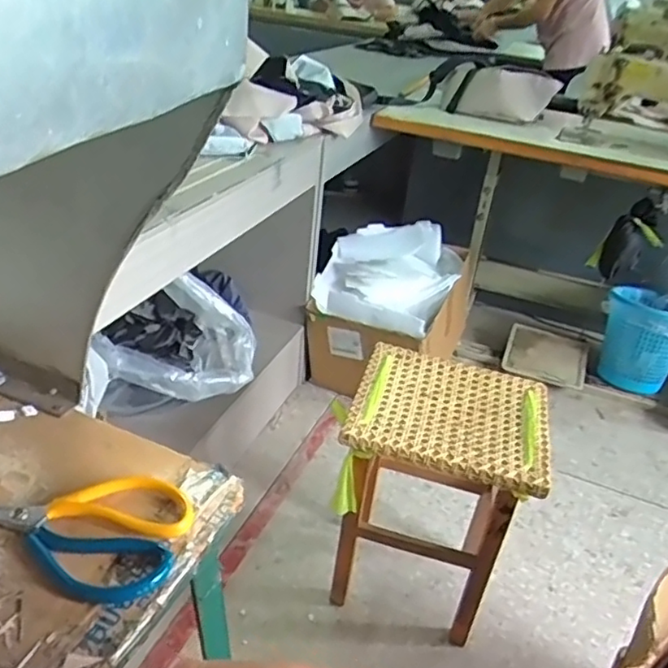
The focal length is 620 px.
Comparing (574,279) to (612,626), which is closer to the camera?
(612,626)

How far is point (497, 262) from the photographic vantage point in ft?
7.395

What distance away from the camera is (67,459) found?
52.8cm

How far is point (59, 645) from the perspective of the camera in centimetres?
38.9

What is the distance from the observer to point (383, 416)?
1085mm

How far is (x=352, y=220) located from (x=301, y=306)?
1.110 metres

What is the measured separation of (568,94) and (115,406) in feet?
6.415

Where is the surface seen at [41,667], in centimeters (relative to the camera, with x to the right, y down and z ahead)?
(-17.7, 20.1, 37.6)

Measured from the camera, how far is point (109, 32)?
221 millimetres

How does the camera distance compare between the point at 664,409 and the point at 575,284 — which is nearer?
the point at 664,409

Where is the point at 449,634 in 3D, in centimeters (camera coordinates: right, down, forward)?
(23.3, 60.4, 125.5)

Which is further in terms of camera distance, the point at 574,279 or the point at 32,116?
the point at 574,279

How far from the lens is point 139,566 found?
1.459 ft

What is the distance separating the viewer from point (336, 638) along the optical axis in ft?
4.105

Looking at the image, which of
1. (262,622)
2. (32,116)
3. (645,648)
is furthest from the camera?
(262,622)

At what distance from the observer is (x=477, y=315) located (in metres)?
2.523

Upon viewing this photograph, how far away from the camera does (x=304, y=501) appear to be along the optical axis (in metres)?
1.557

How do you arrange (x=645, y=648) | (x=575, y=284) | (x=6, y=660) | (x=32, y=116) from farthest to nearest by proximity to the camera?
(x=575, y=284) → (x=645, y=648) → (x=6, y=660) → (x=32, y=116)

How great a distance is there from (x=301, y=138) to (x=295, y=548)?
96.5 centimetres

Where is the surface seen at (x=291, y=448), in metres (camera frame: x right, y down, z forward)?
(-0.124, 0.334, 1.813)

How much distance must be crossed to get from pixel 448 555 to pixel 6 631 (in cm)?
91.9

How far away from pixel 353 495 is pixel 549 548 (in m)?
0.646

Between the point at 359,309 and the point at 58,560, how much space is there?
1336mm
